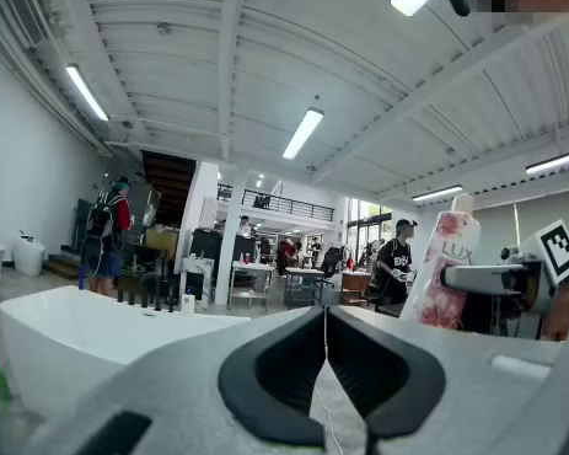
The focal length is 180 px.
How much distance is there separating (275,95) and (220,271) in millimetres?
3024

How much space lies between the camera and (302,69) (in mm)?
1548

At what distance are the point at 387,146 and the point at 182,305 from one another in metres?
3.282

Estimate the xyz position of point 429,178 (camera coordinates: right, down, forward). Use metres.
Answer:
(2.965, -1.005, 3.020)

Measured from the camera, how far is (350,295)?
413.1 centimetres

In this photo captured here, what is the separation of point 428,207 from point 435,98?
13.872ft

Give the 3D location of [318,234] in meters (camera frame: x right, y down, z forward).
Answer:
(1.074, 0.219, 5.783)

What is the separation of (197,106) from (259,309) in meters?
3.535

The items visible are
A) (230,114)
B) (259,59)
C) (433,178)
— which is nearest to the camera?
(259,59)

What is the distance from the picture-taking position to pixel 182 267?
115.34 inches

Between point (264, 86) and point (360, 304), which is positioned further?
point (360, 304)

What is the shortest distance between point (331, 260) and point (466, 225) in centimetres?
443.0

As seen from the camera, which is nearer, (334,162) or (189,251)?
(334,162)

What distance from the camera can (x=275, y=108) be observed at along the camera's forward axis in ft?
7.375

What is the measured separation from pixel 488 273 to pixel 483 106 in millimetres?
2716

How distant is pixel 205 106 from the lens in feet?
7.788

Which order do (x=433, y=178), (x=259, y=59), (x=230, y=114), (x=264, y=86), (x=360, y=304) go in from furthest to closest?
(x=360, y=304), (x=433, y=178), (x=230, y=114), (x=264, y=86), (x=259, y=59)

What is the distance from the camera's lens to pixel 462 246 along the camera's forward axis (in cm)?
15.5

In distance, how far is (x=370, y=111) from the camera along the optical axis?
74.57 inches

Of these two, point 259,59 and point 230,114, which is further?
point 230,114

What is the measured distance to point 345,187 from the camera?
14.177 ft

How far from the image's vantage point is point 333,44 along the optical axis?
3.920 ft

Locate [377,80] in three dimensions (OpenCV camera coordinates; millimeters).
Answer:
(901, -1540, 1431)
